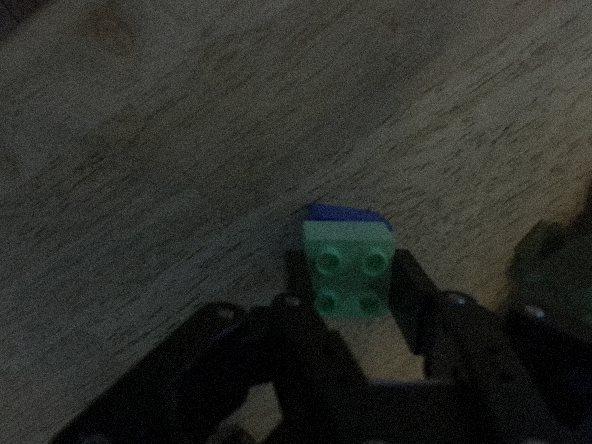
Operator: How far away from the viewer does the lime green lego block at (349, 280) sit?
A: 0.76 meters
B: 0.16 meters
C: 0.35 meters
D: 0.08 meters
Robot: B
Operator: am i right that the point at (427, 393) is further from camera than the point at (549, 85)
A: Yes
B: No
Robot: B
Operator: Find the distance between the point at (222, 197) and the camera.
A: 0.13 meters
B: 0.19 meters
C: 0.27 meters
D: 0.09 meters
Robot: B
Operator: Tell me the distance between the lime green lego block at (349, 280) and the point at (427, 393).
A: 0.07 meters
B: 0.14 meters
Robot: A
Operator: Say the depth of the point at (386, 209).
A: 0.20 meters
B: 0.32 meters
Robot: A
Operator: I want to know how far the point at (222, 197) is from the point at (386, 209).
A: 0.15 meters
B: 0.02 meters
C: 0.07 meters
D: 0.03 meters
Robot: C
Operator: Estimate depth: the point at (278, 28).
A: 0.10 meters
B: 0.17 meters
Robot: B
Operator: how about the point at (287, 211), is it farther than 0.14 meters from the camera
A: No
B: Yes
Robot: B
